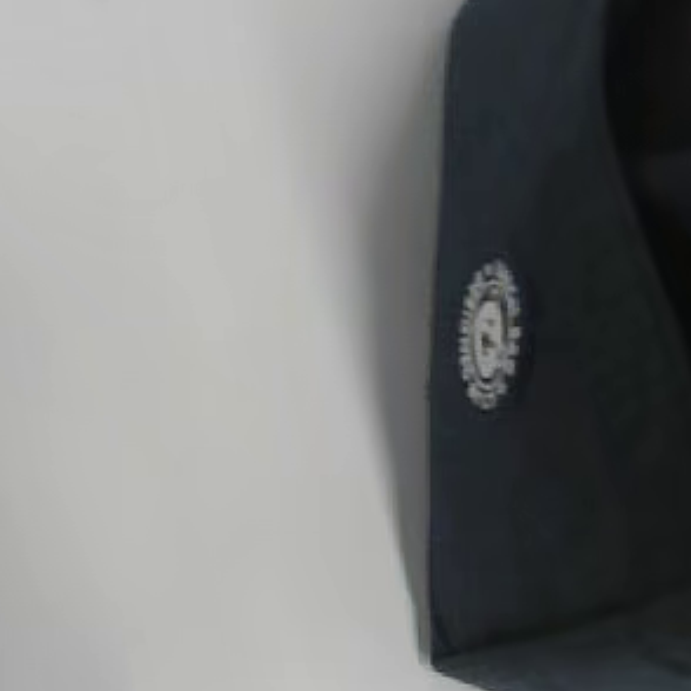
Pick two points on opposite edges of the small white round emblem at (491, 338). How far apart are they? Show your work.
True size ≈ 3.4 cm
Opposite edges: (491, 264), (491, 410)
Apparent size = 410 - 264 = 146 px
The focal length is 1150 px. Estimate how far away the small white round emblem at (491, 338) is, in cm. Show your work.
Depth = focal length * true size / apparent size = 1150 * 3.4 / 146 = 26.8 cm
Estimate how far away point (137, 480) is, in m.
0.29
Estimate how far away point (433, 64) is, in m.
0.36
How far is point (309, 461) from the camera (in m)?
0.30
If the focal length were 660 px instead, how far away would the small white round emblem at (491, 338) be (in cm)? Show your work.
Depth = focal length * true size / apparent size = 660 * 3.4 / 146 = 15.4 cm
